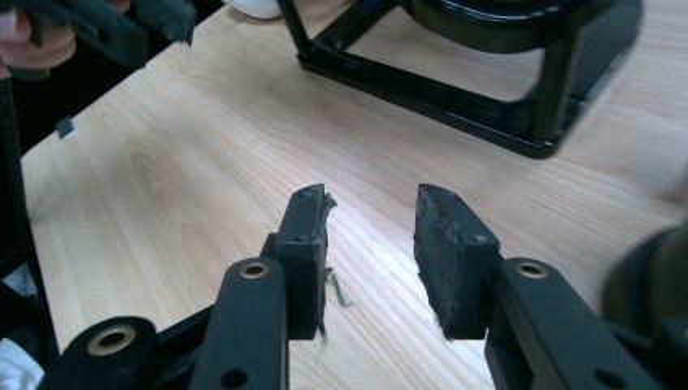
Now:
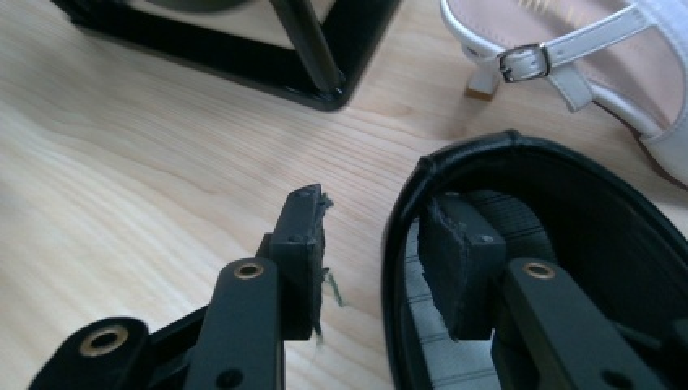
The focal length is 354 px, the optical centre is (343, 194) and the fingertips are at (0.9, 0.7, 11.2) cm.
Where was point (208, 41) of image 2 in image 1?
[423, 85]
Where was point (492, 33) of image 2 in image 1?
out of view
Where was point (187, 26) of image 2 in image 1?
[401, 71]
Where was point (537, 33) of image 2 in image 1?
out of view
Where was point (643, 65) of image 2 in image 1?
out of view
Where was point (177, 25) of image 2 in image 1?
[392, 69]
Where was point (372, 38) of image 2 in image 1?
[584, 104]
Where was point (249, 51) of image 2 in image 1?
[463, 98]
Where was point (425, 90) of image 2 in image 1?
[642, 155]
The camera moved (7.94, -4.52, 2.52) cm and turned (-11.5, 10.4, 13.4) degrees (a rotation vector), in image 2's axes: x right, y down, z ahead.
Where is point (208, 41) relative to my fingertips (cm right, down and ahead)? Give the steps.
Match in image 1: (423, 85)
Lens distortion: small
Without the rotation = (423, 85) rotated by (11.5, -10.4, -13.4) degrees = (324, -5)
Parallax in x = 324 - 208 = 116 px
Pixels from centre = 324 - 343 = -19 px
Depth = (focal length * move right - pixels from centre * move ahead) / parallax = (354 * 7.94 - (-19) * 2.52) / 116 = (2810.76 - (-47.88)) / 116 = 2858.64 / 116 = 24.6 cm
Right of the camera = (x - centre x) * depth / focal length = (208 - 343) * 24.6 / 354 = -9.4 cm
Down from the camera = (y - centre y) * depth / focal length = (41 - 194) * 24.6 / 354 = -10.6 cm
From the fingertips = (right, down, depth) - fingertips = (-9.4, -10.6, 24.6) - (0.9, 0.7, 11.2) = (-10.3, -11.3, 13.4) cm
Would closing now pinch that exact spot? no
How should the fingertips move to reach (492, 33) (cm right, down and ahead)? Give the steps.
Match in image 1: out of view, so can't triangulate
Depth: about 13.1 cm
Right of the camera = (x - centre x) * depth / focal length = (492 - 343) * 13.1 / 354 = 5.5 cm
Down from the camera = (y - centre y) * depth / focal length = (33 - 194) * 13.1 / 354 = -6.0 cm
From the fingertips = (right, down, depth) - fingertips = (5.5, -6.0, 13.1) - (0.9, 0.7, 11.2) = (4.6, -6.7, 1.9) cm
Would closing now pinch that exact spot? no
